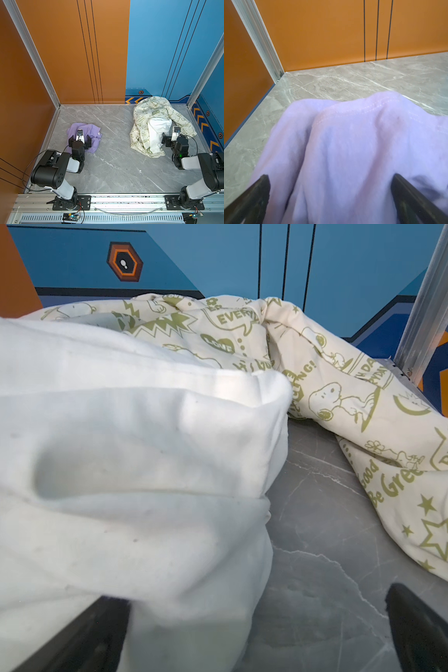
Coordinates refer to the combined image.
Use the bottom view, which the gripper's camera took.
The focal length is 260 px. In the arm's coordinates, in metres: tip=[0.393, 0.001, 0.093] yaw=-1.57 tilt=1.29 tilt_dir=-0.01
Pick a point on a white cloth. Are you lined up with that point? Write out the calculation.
White cloth: pixel (56, 464)
Spot straight below the gripper: (250, 654)
Offset right in the picture ≈ -0.052 m
Offset up in the picture ≈ 0.011 m
Picture right, in the arm's axes = (cos(yaw), sin(yaw)) = (cos(-1.57), sin(-1.57)) = (0.001, -1.000)
Picture up, in the arm's axes = (-sin(yaw), cos(yaw)) = (1.000, 0.001)
Move = offset right * picture right + offset up * picture up = -0.052 * (0.001, -1.000) + 0.011 * (1.000, 0.001) = (0.011, 0.052) m
New position = tip + move = (0.393, 0.001) + (0.011, 0.052) = (0.404, 0.053) m
Length of the move = sqrt(0.011^2 + 0.052^2) = 0.053 m
Lined up (within 0.02 m)? 0.053 >= 0.02, so no
